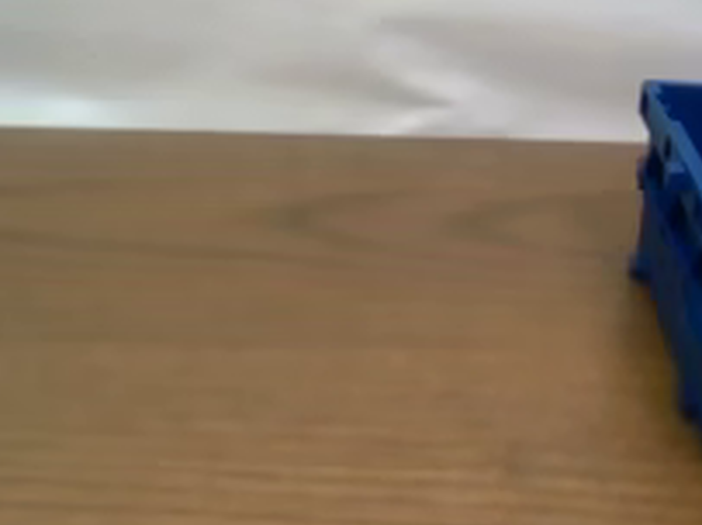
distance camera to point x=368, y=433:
40.2 cm.
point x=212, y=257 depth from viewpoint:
51.3 cm.
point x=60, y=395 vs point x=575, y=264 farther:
Point x=575, y=264.
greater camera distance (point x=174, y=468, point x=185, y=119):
Point x=185, y=119.
